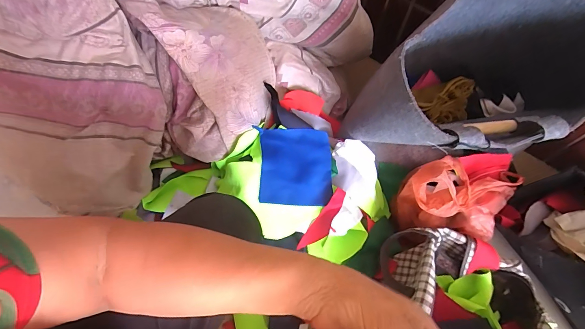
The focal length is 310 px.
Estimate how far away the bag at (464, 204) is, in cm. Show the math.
Endpoints: (395, 196), (513, 195)
True span ≈ 25.6 cm
Apparent span = √((513 - 395)² + (196 - 195)²) = 118 px
Depth = focal length × true span / apparent span = 310 × 25.6 / 118 = 67.3 cm
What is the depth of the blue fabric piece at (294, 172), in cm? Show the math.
Endpoints: (294, 129), (294, 205)
True span ≈ 15.6 cm
Apparent span = 205 - 129 = 76 px
Depth = focal length × true span / apparent span = 310 × 15.6 / 76 = 63.6 cm
